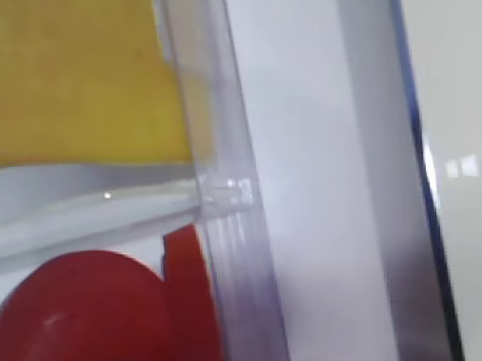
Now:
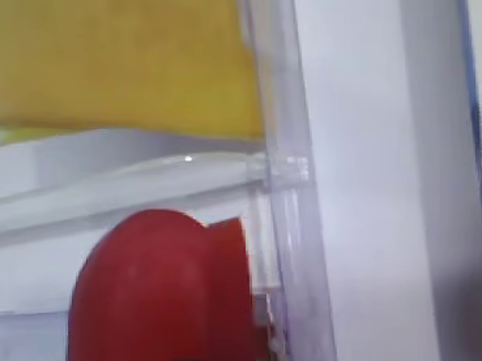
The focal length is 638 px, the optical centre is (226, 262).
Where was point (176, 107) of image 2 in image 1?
[94, 138]
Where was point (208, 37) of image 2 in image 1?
[125, 58]
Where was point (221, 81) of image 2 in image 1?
[144, 105]
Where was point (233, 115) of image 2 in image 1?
[160, 141]
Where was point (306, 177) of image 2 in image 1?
[249, 200]
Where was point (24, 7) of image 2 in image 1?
out of view
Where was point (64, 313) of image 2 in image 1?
hidden
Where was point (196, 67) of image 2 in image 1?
[114, 92]
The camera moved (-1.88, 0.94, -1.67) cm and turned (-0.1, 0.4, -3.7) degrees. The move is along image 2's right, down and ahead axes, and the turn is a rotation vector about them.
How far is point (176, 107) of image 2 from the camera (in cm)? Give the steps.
In image 1: (94, 138)
Lens distortion: small
Without the rotation = (94, 138) rotated by (0.1, -0.4, 3.7) degrees = (98, 128)
Parallax in x = 98 - 176 = -78 px
Pixels from centre = 98 - 226 = -128 px
Depth = (focal length * move right - pixels from centre * move ahead) / parallax = (638 * (-1.88) - (-128) * (-1.67)) / (-78) = (-1199.44 - 213.76) / (-78) = -1413.2 / (-78) = 18.1 cm
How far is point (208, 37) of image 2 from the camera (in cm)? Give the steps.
In image 1: (125, 58)
Lens distortion: small
Without the rotation = (125, 58) rotated by (0.1, -0.4, 3.7) degrees = (134, 50)
Parallax in x = 134 - 208 = -74 px
Pixels from centre = 134 - 226 = -92 px
Depth = (focal length * move right - pixels from centre * move ahead) / parallax = (638 * (-1.88) - (-92) * (-1.67)) / (-74) = (-1199.44 - 153.64) / (-74) = -1353.08 / (-74) = 18.3 cm
